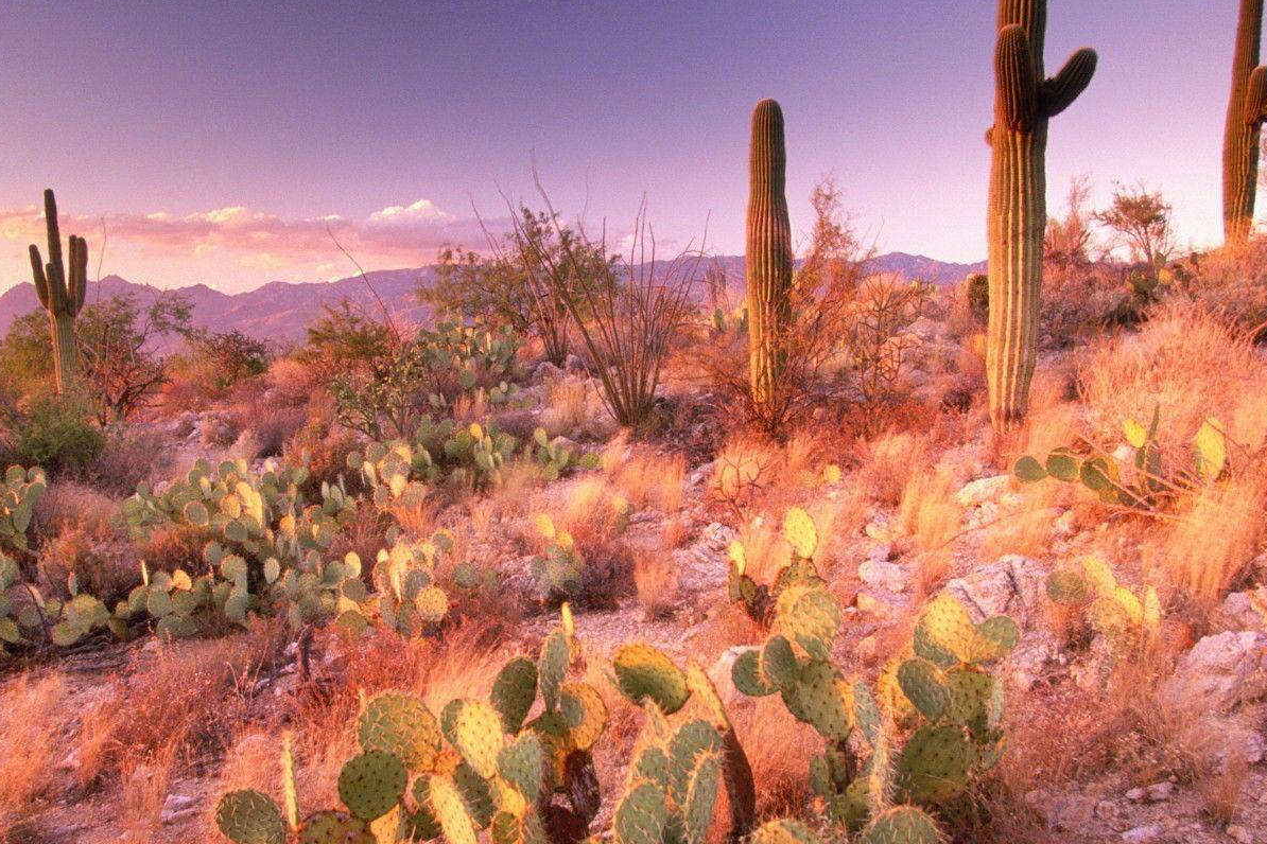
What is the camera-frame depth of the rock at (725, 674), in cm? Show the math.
Opposite edges: (733, 645), (733, 704)
Real span parallel to the image plane ≈ 26.1 cm
Span in the image = 704 - 645 = 59 px
Focal length ≈ 800 px
Distance = focal length · real span / span in the image = 800 · 26.1 / 59 = 353.9 cm
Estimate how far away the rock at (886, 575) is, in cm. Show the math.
Opposite edges: (857, 570), (909, 578)
Real span parallel to the image plane ≈ 30.4 cm
Span in the image = √((909 - 857)² + (578 - 570)²) = 53 px
Distance = focal length · real span / span in the image = 800 · 30.4 / 53 = 458.9 cm
